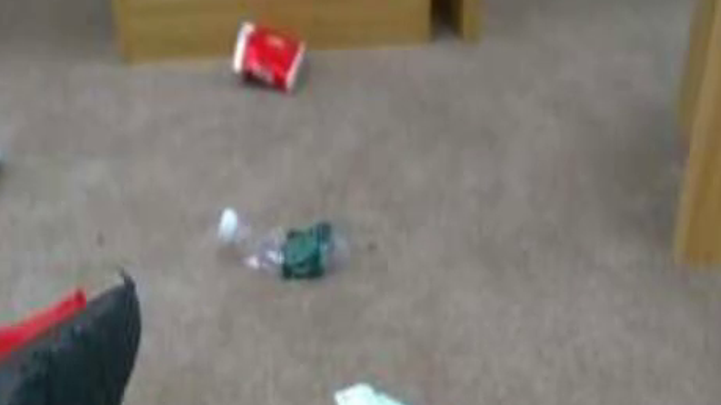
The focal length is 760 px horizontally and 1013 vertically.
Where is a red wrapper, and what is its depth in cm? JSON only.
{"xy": [270, 57], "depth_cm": 131.2}
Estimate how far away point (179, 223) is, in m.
1.031
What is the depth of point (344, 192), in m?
1.088
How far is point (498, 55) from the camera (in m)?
1.446
